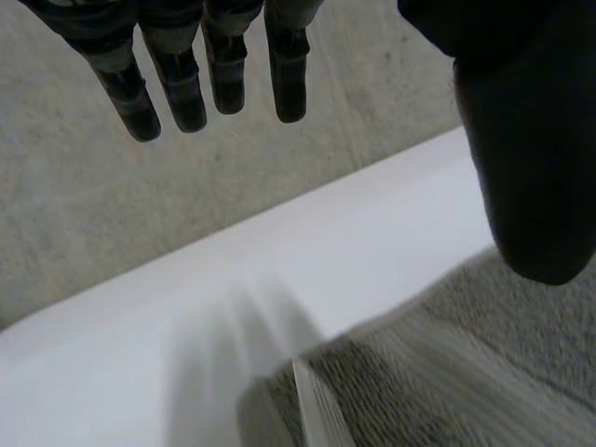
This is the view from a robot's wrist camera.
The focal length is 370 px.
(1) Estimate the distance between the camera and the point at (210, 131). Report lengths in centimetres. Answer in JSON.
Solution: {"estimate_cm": 51.1}
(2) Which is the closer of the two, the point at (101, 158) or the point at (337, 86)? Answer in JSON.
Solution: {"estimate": "point at (101, 158)"}
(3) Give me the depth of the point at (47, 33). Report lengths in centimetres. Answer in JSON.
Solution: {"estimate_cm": 42.8}
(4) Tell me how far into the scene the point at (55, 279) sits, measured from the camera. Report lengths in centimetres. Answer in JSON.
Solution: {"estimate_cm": 48.4}
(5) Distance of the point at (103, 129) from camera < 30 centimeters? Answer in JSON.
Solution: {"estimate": false}
